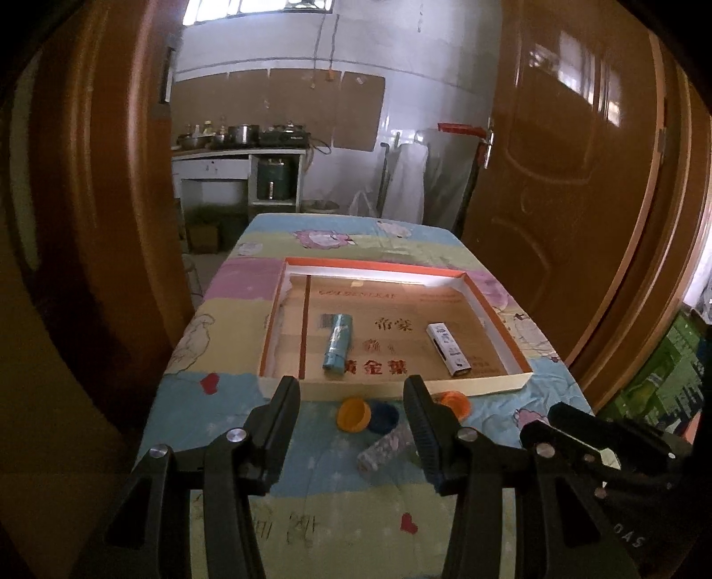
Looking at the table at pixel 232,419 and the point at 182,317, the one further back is the point at 182,317.
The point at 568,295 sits 0.555 meters from the camera.
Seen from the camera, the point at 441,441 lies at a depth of 0.075 meters.
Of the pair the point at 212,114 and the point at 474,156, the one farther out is the point at 212,114.
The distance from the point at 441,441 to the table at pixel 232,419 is 0.201 meters.
